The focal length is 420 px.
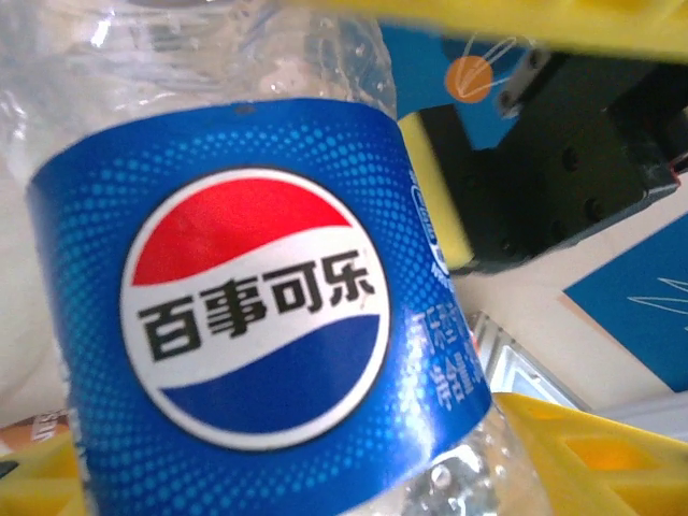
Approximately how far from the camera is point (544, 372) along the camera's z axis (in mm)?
703

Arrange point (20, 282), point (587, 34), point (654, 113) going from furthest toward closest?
1. point (20, 282)
2. point (654, 113)
3. point (587, 34)

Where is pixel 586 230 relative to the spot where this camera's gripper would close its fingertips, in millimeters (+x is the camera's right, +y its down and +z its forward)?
(69, -43, 29)

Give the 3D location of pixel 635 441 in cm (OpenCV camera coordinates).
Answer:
(4.7, 3.0, 6.8)

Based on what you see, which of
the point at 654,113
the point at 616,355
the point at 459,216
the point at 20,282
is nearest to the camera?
the point at 654,113

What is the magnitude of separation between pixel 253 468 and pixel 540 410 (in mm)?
56

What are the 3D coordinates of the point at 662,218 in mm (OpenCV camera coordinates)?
(400, -48, 526)

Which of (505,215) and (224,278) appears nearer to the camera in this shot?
(224,278)

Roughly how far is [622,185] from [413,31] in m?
0.542

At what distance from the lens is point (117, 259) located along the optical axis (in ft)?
0.188

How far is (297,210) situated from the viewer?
0.199 ft

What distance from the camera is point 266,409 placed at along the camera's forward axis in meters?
0.055

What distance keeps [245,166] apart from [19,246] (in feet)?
1.394

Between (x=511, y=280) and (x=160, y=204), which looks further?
(x=511, y=280)

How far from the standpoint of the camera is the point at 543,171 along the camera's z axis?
0.132 m

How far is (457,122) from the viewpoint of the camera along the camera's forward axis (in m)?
0.157

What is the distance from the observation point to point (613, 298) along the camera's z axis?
60.8cm

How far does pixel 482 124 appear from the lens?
57.9 centimetres

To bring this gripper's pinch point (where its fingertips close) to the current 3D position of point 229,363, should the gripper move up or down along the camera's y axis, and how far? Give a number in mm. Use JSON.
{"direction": "up", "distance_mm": 21}

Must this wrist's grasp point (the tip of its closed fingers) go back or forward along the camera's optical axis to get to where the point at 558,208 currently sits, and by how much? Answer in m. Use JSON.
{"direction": "forward", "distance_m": 0.035}

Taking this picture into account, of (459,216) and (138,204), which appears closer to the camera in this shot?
(138,204)

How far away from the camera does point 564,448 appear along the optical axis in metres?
0.066

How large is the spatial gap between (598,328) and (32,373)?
2.333 ft

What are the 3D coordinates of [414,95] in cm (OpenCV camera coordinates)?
(10.0, -23.2, 60.3)

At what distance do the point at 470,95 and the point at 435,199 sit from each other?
19.13 inches

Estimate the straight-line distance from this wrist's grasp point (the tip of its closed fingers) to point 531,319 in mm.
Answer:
670

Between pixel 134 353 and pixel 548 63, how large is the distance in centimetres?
13.2
